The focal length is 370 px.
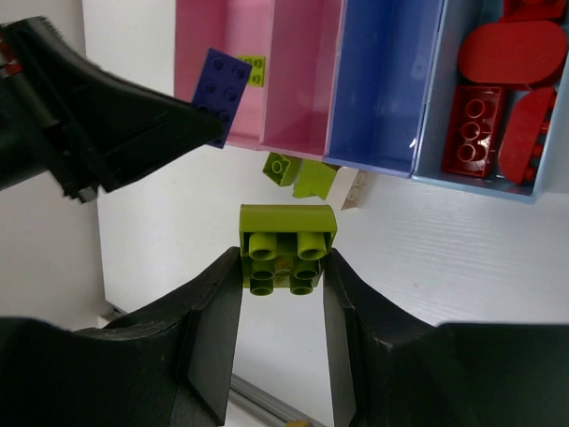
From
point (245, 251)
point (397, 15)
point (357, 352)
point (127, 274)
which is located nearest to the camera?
point (357, 352)

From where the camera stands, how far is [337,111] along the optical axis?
29.1 centimetres

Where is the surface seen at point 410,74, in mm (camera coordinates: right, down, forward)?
(108, -119, 308)

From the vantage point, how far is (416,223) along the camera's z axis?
0.324 m

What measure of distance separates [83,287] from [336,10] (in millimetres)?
738

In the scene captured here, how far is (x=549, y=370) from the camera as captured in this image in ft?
0.100

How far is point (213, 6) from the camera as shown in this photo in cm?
43.0

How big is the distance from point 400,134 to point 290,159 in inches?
4.57

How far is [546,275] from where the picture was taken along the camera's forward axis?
263 millimetres

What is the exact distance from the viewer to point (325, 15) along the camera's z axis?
0.354 m

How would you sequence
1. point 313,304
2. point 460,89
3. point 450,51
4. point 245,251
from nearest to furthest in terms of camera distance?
point 245,251 → point 450,51 → point 460,89 → point 313,304

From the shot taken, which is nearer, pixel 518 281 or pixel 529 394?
pixel 529 394

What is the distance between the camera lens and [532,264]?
0.879 feet

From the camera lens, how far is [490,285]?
28.9 cm

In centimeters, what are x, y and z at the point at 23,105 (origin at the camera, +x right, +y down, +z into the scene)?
(-13.5, -5.6, 19.2)

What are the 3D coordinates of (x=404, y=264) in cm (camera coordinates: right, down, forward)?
(11.1, 4.7, 33.6)

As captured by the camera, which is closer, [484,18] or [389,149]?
[484,18]

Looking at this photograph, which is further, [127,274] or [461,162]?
[127,274]

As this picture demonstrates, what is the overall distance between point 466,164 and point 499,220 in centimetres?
5.3

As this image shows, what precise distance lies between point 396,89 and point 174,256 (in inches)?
16.87

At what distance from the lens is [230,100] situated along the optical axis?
0.832 ft

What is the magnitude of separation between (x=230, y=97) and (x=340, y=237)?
18.9cm

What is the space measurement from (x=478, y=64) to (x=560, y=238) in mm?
137
